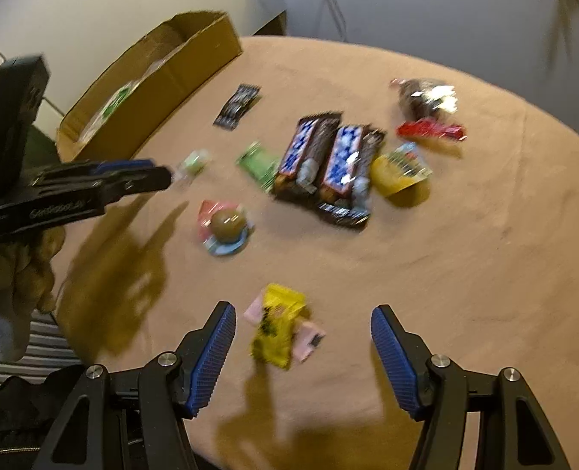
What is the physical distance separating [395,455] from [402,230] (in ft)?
0.490

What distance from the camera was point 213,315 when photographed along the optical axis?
102mm

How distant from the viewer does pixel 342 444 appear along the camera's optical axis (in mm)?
122

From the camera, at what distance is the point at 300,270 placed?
169 mm

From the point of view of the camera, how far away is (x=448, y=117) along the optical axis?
181 mm

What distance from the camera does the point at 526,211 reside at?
139 mm

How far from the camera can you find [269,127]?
0.217 metres

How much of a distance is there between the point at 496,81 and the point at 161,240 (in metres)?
0.758

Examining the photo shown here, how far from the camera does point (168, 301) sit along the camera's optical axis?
7.10 inches

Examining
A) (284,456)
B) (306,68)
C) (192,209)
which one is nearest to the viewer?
(284,456)

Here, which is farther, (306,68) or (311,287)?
(306,68)

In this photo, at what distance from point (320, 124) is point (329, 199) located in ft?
0.193

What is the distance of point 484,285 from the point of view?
5.31 inches

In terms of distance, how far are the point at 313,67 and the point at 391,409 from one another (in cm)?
30.1

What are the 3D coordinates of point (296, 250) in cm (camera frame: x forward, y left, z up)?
(17.4, -0.5, -1.0)

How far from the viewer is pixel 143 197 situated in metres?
0.224

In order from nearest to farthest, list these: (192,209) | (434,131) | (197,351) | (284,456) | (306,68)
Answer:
1. (197,351)
2. (284,456)
3. (434,131)
4. (192,209)
5. (306,68)

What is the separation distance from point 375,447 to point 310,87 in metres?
0.293

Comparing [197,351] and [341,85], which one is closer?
[197,351]

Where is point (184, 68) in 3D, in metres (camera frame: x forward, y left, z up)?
(0.234, 0.118, 0.184)

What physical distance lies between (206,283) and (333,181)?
0.367ft

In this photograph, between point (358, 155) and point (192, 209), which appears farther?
point (192, 209)

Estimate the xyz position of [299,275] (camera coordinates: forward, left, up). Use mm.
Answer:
(168, -6, -26)
